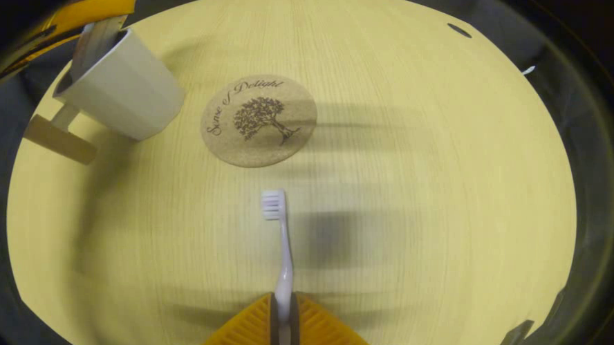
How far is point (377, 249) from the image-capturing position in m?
0.128

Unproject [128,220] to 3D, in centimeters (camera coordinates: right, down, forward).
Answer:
(-13.4, 3.3, 12.9)

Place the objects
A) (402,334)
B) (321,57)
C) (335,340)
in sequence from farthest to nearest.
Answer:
(321,57), (402,334), (335,340)

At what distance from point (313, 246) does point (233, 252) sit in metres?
0.050

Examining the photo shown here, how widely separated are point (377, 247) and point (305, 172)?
6.9 centimetres

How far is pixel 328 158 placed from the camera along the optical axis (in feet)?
0.480

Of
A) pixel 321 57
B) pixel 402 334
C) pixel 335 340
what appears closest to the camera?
pixel 335 340

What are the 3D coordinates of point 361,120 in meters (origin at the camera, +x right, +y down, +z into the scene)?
(0.039, -0.043, 0.157)

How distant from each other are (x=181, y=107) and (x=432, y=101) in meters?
0.206

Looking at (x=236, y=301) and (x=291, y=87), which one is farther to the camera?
(x=291, y=87)

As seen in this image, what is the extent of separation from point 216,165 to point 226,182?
0.052 feet

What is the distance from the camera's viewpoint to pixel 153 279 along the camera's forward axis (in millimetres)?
116

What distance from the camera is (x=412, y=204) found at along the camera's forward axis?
0.137 m

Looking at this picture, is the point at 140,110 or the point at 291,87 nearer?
the point at 140,110

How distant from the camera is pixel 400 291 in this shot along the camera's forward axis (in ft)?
0.390

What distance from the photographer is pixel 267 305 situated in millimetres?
103

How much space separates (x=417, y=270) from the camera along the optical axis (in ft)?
0.405

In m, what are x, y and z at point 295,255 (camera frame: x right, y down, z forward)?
(-0.006, 0.055, 0.126)

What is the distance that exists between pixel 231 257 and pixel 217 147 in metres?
0.083

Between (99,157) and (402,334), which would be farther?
(99,157)

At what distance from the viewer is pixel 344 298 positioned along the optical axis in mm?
118

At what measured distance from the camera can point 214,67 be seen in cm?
17.6

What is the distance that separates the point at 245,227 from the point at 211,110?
0.100 meters
